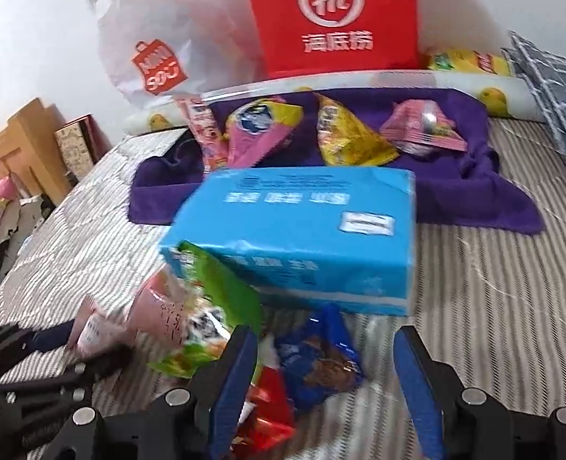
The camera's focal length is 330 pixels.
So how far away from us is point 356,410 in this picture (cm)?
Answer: 15.5 centimeters
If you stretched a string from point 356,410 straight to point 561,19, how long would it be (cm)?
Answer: 63.6 centimeters
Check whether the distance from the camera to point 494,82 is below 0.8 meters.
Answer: Yes
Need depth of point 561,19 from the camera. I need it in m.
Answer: 0.314 meters
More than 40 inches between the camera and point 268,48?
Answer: No
